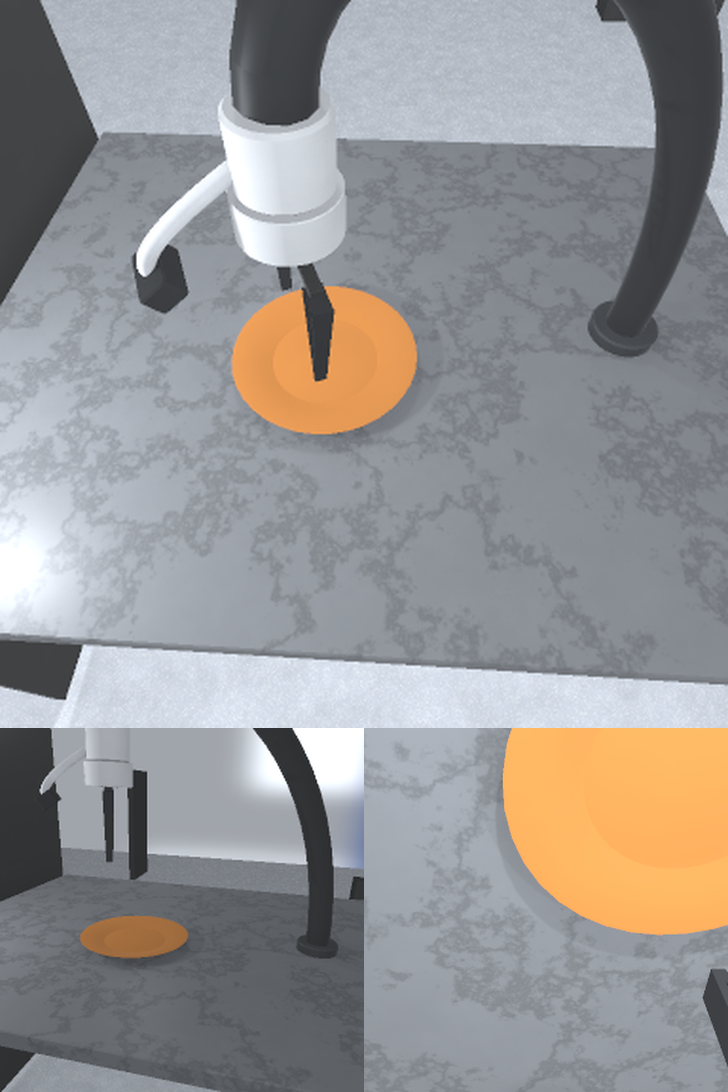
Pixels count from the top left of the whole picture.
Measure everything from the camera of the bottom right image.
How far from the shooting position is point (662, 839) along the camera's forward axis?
0.355 meters

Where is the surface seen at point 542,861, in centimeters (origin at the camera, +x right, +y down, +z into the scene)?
(-0.3, -3.4, 34.6)

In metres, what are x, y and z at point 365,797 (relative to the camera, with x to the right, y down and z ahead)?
(-0.118, -0.074, 0.326)

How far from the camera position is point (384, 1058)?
19.64 inches

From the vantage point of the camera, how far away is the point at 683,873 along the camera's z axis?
37.3 cm

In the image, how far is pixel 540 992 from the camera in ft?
1.483

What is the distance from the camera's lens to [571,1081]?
539 mm

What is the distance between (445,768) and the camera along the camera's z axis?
1.039 feet

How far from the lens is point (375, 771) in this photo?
31.5 cm

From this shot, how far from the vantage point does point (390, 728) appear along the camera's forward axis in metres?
0.299
